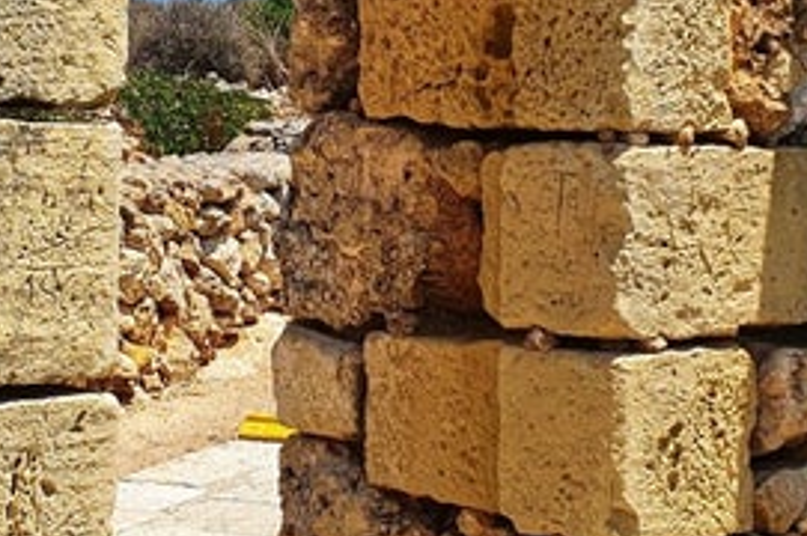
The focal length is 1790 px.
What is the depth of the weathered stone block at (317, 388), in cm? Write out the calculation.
Endpoints: (317, 331), (317, 436)
Actual size ≈ 26.3 cm
Apparent size = 436 − 331 = 105 px
Distance = focal length × actual size ÷ apparent size = 1790 × 26.3 ÷ 105 = 448.4 cm
